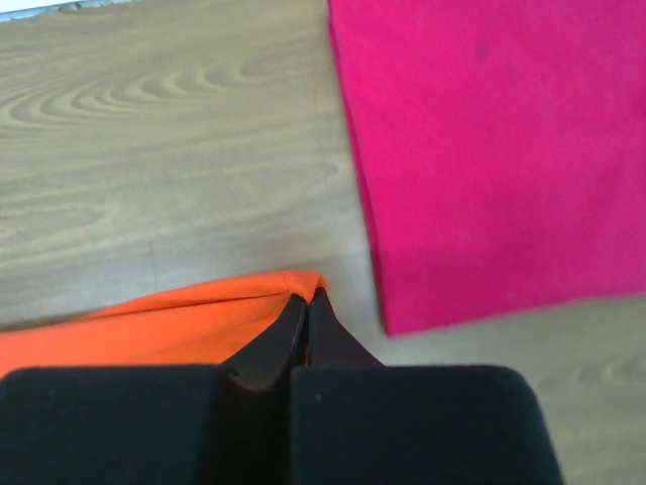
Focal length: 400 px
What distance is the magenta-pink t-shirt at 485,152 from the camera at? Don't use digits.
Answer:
twenty-three centimetres
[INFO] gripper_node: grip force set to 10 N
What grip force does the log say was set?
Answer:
10 N
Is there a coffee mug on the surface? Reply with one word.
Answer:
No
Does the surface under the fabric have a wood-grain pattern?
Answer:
Yes, it does.
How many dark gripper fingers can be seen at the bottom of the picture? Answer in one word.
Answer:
Two
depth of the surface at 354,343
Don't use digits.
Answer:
ten centimetres
